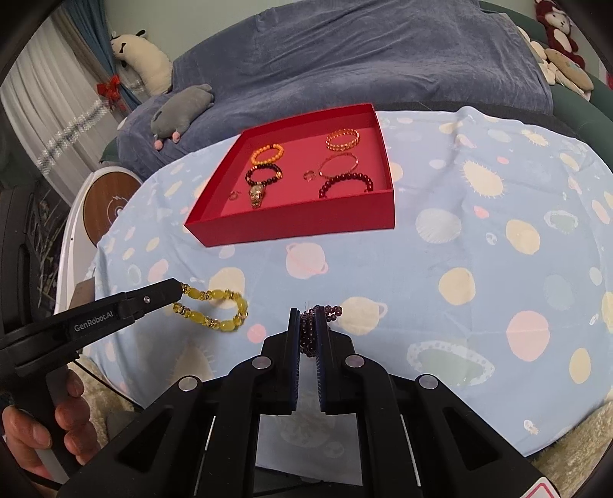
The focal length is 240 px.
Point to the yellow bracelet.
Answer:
[218,310]

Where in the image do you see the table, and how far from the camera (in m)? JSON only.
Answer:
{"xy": [478, 249], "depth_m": 0.180}

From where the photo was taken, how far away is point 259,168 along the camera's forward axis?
37.3cm

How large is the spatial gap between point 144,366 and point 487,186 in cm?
46.9

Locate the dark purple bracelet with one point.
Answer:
(308, 333)

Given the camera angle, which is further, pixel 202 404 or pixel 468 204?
pixel 468 204

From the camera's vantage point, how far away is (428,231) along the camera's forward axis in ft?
0.686

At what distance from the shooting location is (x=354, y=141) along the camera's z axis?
0.328 metres

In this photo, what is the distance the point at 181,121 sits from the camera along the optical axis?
3.056ft

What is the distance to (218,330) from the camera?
21.8 cm

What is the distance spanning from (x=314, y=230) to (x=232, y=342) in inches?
5.42

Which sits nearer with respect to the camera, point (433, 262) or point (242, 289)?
point (433, 262)

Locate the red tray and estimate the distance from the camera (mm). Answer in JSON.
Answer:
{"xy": [299, 222], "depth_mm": 235}

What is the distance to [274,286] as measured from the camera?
23.1 centimetres

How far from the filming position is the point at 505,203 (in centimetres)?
19.6

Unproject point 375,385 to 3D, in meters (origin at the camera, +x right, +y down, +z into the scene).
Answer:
(0.021, 0.040, 0.065)

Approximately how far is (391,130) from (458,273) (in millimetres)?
279

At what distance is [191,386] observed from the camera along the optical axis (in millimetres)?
62

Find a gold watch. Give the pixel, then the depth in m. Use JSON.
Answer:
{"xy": [256, 195], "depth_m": 0.309}

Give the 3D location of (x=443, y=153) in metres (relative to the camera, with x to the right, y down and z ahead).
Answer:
(0.190, -0.148, 0.272)

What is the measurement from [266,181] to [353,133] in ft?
0.544

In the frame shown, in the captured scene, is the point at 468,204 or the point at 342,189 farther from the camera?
the point at 342,189
